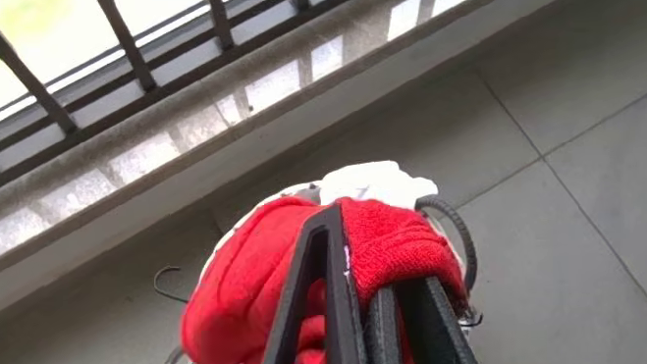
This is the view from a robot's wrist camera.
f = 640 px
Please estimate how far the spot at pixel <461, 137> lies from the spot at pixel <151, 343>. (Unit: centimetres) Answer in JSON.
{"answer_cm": 70.9}
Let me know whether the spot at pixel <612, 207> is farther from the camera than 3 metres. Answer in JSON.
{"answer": false}
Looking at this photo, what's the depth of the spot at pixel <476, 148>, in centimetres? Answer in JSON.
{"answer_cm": 127.3}
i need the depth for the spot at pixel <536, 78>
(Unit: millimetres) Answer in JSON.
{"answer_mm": 1317}
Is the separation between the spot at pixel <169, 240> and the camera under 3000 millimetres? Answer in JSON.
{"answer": true}
